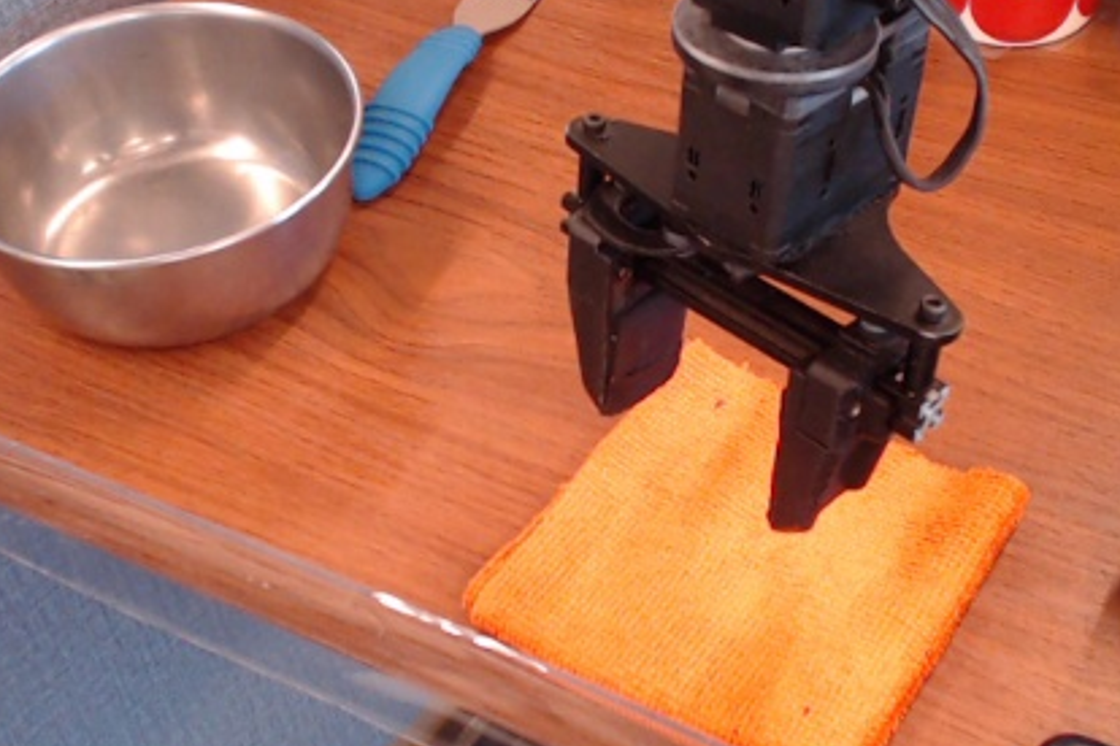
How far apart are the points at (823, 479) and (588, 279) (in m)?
0.07
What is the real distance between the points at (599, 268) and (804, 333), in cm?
5.0
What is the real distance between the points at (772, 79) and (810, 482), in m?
0.09
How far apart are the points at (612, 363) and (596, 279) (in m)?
0.02
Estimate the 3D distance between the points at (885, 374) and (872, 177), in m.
0.04
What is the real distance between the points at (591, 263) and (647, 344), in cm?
3.1
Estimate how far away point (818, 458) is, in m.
0.33
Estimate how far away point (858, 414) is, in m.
0.31
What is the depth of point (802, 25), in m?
0.29
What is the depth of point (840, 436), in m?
0.32
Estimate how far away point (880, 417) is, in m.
0.32
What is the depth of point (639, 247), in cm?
35.9
